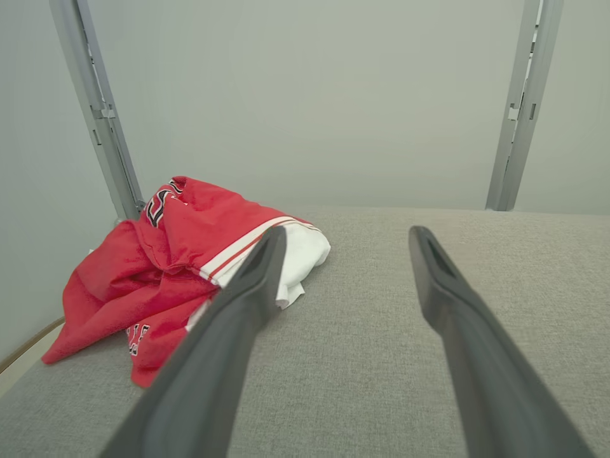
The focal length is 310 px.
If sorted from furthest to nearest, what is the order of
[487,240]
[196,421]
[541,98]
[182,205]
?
[541,98]
[487,240]
[182,205]
[196,421]

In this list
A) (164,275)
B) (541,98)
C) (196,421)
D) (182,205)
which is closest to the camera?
(196,421)

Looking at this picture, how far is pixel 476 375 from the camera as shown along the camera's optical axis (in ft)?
0.195

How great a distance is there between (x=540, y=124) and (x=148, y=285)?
2.680 feet

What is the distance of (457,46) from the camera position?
60.9 cm

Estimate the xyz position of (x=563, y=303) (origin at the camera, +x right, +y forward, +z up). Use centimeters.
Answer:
(24.7, 27.3, -7.2)

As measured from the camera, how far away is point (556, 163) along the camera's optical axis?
0.676m

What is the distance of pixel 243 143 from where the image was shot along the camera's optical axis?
79.4 cm

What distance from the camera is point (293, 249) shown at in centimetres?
33.1

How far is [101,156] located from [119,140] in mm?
113

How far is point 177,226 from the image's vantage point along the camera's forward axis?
30.1cm

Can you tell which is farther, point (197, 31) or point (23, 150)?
point (197, 31)

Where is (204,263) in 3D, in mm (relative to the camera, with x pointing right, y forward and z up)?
(-88, 285, -31)

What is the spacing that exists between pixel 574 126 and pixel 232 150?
81.6cm

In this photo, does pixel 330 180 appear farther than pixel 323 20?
Yes

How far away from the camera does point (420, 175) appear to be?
0.752 metres

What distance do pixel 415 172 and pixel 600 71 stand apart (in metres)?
0.436

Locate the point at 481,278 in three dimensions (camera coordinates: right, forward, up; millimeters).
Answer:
(187, 314, -53)

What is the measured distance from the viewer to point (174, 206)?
31.8cm

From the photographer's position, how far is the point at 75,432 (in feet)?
0.751

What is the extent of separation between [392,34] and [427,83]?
12.6 cm

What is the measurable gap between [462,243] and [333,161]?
1.510 feet

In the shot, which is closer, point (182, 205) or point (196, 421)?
point (196, 421)
